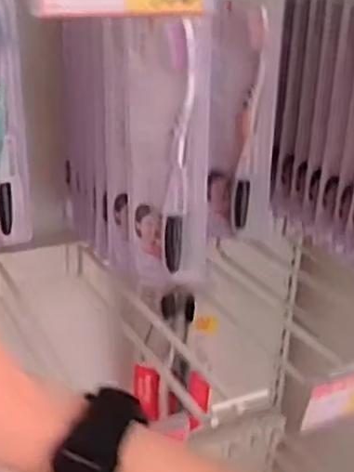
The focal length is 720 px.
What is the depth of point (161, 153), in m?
0.487
